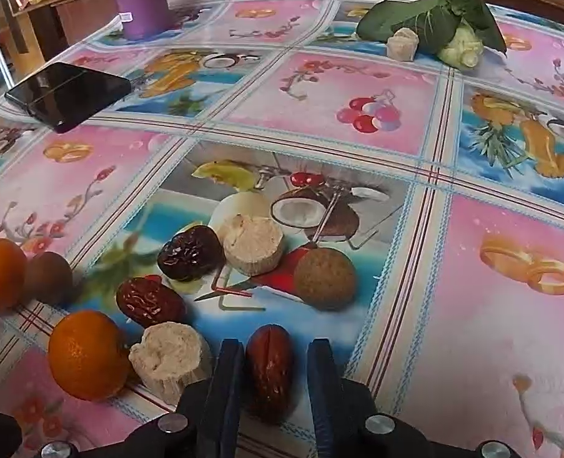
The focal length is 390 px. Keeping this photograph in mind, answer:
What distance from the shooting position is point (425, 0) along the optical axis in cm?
30.8

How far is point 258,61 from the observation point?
12.21 inches

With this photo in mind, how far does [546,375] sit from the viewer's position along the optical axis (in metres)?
0.112

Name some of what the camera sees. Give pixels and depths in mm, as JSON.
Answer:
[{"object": "red date", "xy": [270, 370], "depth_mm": 114}]

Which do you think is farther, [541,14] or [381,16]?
[541,14]

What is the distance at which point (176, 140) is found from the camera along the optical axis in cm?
22.9

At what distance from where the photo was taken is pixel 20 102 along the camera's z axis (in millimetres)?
303

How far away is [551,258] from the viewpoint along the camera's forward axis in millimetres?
148

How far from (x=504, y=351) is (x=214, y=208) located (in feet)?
0.473

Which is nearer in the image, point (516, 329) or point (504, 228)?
point (516, 329)

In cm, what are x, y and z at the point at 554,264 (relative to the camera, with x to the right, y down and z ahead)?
(12.7, 1.5, 14.5)

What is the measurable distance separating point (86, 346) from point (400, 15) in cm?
35.9

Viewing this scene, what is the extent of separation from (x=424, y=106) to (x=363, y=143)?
68 mm

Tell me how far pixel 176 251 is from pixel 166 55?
0.283m

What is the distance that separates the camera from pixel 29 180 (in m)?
0.225

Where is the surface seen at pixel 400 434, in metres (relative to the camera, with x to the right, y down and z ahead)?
(0.026, 0.043, 0.071)

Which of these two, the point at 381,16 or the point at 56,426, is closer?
the point at 56,426

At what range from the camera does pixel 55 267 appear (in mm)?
142
